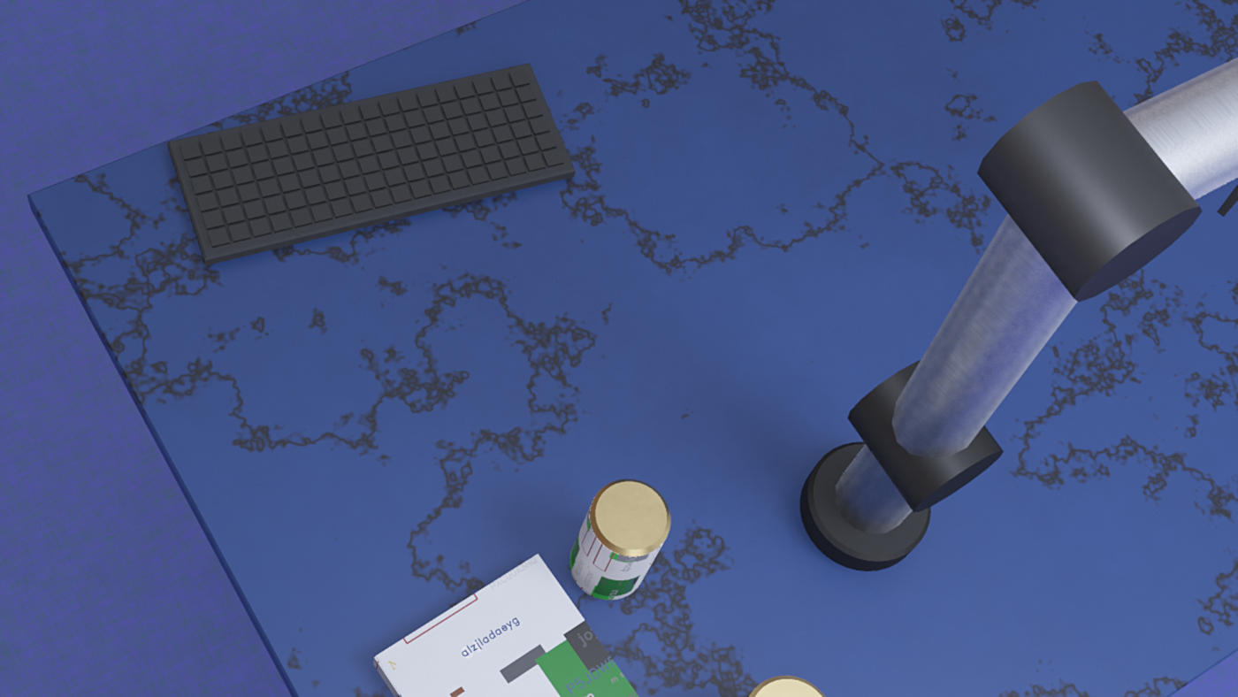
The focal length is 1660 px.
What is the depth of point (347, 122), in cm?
156.8
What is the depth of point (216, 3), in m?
2.47
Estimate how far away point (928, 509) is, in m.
1.47
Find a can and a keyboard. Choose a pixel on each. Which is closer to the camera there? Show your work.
Can: at (619, 539), depth ≈ 131.6 cm
Keyboard: at (367, 162), depth ≈ 155.3 cm
Comparison: 131.6 < 155.3
Closer: can
